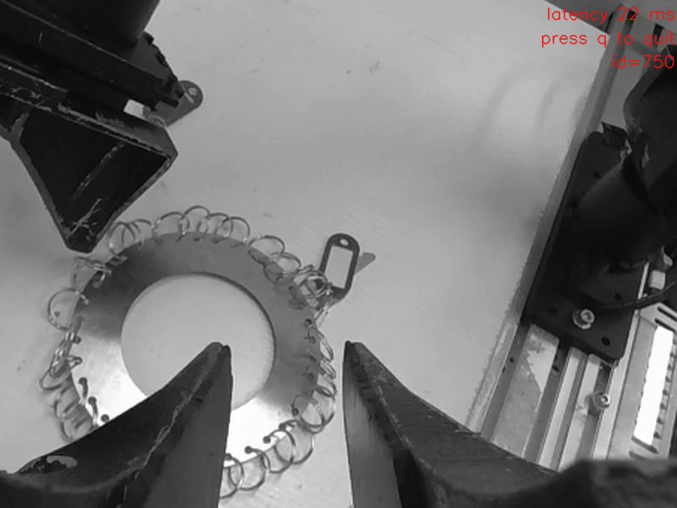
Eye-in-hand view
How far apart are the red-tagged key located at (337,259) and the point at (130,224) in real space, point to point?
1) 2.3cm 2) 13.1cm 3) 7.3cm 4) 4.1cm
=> 2
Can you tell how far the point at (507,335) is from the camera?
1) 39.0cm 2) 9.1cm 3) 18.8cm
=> 1
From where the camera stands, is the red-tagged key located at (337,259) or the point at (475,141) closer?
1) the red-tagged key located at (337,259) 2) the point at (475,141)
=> 1
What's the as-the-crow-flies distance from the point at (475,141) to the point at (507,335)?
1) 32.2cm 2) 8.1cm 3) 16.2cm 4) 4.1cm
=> 3
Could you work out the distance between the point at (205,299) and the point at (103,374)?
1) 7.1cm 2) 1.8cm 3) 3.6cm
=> 1
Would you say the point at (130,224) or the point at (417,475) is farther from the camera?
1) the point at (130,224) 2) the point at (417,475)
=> 1
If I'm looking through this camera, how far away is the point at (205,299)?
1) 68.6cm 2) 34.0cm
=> 2
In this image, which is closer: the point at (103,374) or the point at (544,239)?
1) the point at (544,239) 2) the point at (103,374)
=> 2
